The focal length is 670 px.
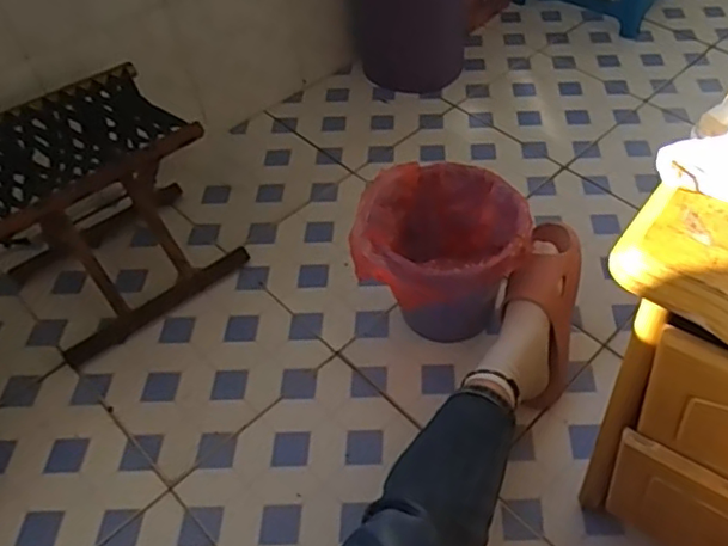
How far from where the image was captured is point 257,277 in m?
1.242

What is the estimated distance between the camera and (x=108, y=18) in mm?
1282

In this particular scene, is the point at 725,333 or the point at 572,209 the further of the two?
the point at 572,209

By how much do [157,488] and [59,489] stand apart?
0.458 ft

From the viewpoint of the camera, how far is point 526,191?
1322 millimetres

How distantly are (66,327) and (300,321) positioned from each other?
1.321ft

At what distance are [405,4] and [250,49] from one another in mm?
357

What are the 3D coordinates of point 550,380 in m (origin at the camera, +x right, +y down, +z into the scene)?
(0.279, 0.160, 0.989)

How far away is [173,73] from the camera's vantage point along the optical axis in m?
1.375

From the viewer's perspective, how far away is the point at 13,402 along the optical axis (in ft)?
3.732

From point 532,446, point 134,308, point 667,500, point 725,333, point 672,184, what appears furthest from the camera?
point 134,308

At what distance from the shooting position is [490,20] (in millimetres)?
1776

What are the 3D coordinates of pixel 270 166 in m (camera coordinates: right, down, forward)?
(-0.190, -0.223, 1.431)

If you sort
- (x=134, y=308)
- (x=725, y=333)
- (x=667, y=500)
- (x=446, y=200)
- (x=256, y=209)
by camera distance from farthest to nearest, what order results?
(x=256, y=209) → (x=134, y=308) → (x=446, y=200) → (x=667, y=500) → (x=725, y=333)

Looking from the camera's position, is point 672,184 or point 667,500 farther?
point 667,500

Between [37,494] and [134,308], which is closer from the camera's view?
[37,494]

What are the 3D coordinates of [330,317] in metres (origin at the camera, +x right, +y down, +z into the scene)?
(-0.053, 0.074, 1.168)

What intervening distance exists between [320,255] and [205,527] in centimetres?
49.9

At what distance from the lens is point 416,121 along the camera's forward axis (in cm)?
149.5

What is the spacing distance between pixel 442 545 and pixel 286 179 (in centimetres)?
91.5

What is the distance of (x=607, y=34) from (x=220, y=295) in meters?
1.192

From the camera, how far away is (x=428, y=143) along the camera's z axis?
4.767 feet

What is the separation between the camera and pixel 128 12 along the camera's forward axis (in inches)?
50.79
